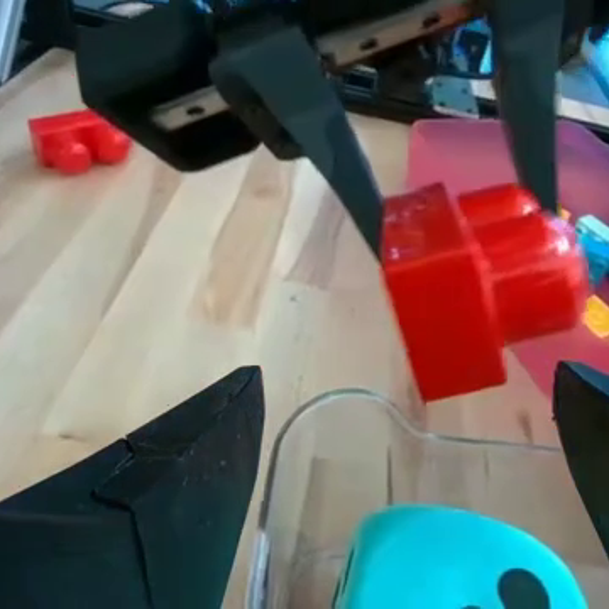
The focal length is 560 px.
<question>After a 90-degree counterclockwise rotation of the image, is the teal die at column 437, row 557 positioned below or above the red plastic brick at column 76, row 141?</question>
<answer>Above.</answer>
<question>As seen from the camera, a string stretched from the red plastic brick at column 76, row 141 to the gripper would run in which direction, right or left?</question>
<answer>Right.</answer>
